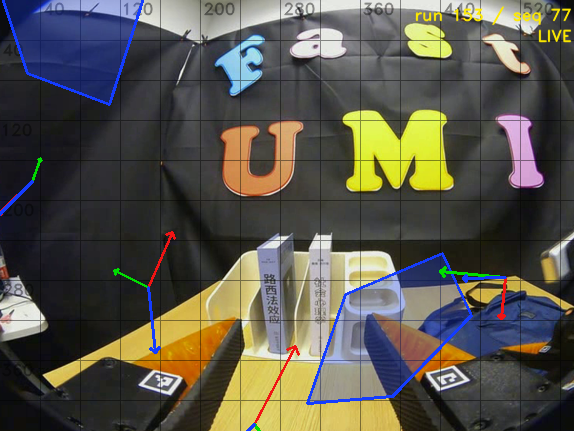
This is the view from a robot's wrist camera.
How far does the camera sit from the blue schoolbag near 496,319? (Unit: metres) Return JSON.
{"result_m": 0.279}
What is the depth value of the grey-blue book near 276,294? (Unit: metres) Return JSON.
{"result_m": 0.367}
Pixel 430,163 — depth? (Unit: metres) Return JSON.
{"result_m": 0.609}
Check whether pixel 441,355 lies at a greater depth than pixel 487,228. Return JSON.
{"result": false}
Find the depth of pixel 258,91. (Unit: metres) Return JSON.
{"result_m": 0.794}
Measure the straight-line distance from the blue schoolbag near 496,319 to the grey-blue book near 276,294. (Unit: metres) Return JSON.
{"result_m": 0.412}
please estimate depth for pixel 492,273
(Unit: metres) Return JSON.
{"result_m": 0.556}
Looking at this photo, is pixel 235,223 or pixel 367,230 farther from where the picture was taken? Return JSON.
{"result": "pixel 235,223"}
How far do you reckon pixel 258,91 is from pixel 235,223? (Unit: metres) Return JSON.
{"result_m": 0.553}
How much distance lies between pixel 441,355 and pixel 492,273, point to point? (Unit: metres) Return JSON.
{"result_m": 0.770}
